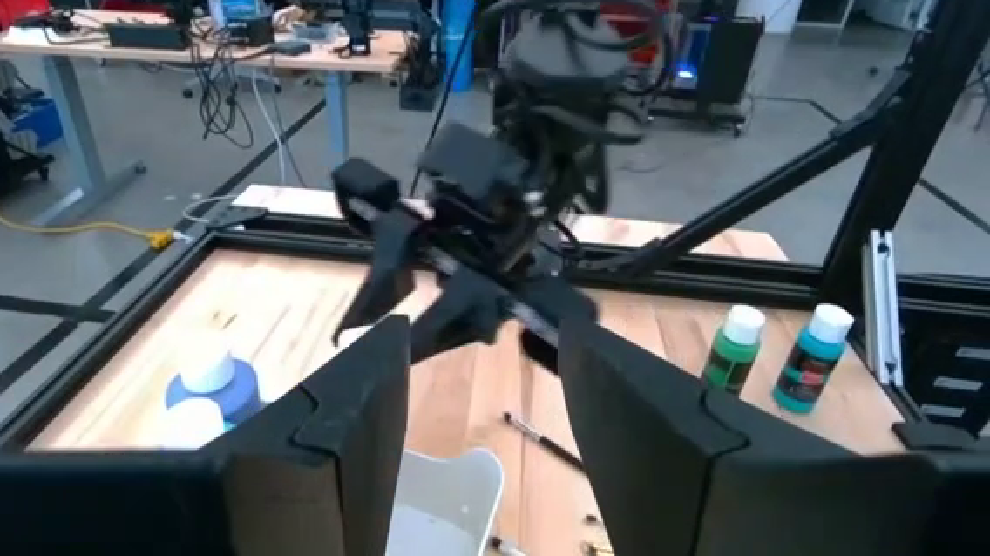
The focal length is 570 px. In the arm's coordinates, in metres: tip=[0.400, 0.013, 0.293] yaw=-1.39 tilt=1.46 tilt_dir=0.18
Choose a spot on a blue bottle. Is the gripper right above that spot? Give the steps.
Blue bottle: pixel (216, 379)
Where the gripper would land: below the image
Gap right in the image: about -0.122 m
Gap up in the image: about 0.145 m
Image right, in the arm's axes = (cos(yaw), sin(yaw)) = (cos(-1.39), sin(-1.39)) = (0.180, -0.984)
Image up, in the arm's axes = (-sin(yaw), cos(yaw)) = (0.984, 0.180)
Move = gap right * image right + gap up * image up = -0.122 * (0.180, -0.984) + 0.145 * (0.984, 0.180) = (0.121, 0.146) m
Goal = tip + move = (0.400, 0.013) + (0.121, 0.146) = (0.521, 0.159) m
Length of the move = sqrt(0.121^2 + 0.146^2) = 0.190 m
Lined up (within 0.02 m)? 0.190 >= 0.02, so no
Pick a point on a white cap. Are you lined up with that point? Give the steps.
White cap: pixel (743, 323)
Where the gripper would land: below the image
Gap right in the image: about 0.241 m
Gap up in the image: about 0.288 m
Image right, in the arm's axes = (cos(yaw), sin(yaw)) = (cos(-1.39), sin(-1.39)) = (0.180, -0.984)
Image up, in the arm's axes = (-sin(yaw), cos(yaw)) = (0.984, 0.180)
Move = gap right * image right + gap up * image up = 0.241 * (0.180, -0.984) + 0.288 * (0.984, 0.180) = (0.327, -0.185) m
Goal = tip + move = (0.400, 0.013) + (0.327, -0.185) = (0.727, -0.172) m
Length of the move = sqrt(0.327^2 + (-0.185)^2) = 0.376 m
Lined up (within 0.02 m)? 0.376 >= 0.02, so no
